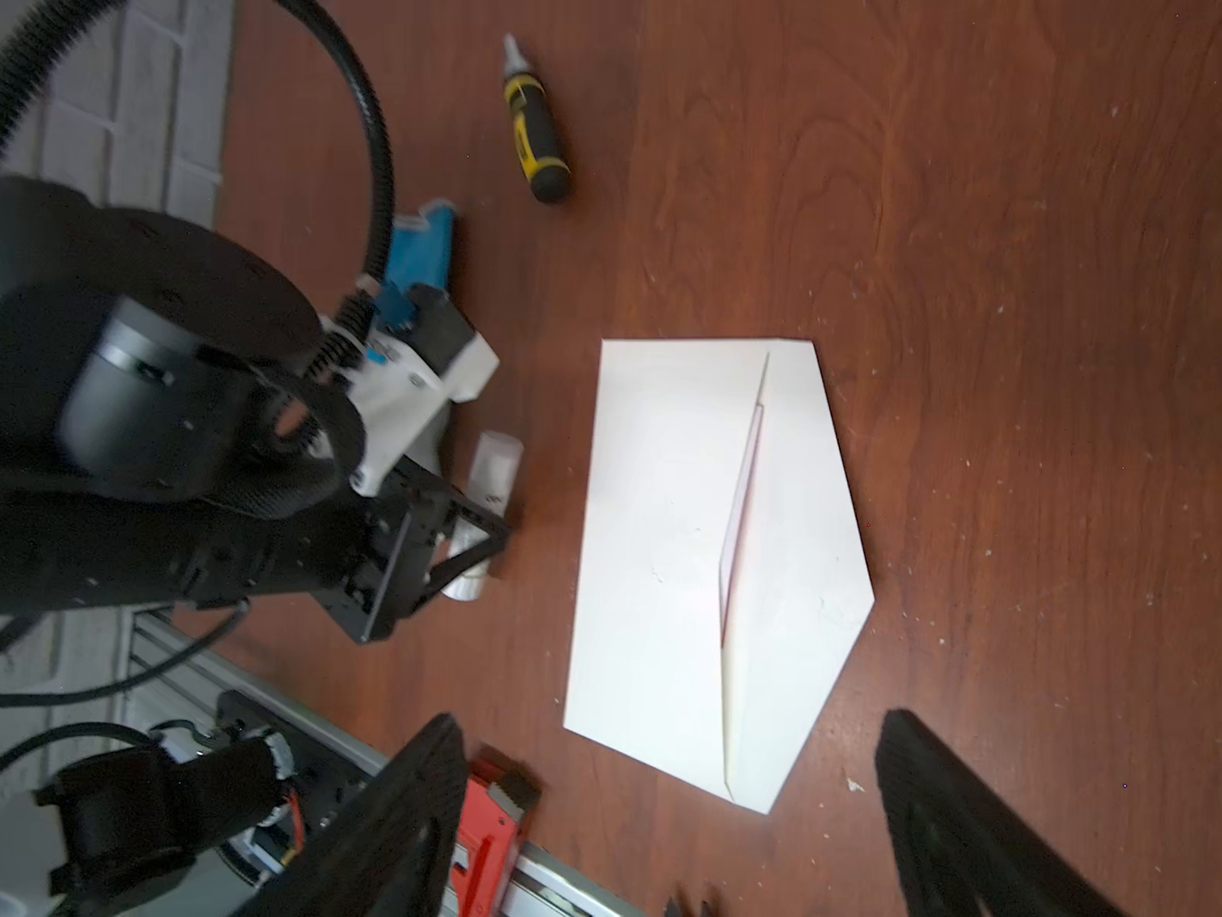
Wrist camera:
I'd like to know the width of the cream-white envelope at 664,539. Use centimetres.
16.4 cm
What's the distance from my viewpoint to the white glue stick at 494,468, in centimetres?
32.5 cm
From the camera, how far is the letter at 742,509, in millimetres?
268 mm
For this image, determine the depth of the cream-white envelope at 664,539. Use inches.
11.4 in
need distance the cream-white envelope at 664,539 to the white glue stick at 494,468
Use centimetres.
11.8 cm
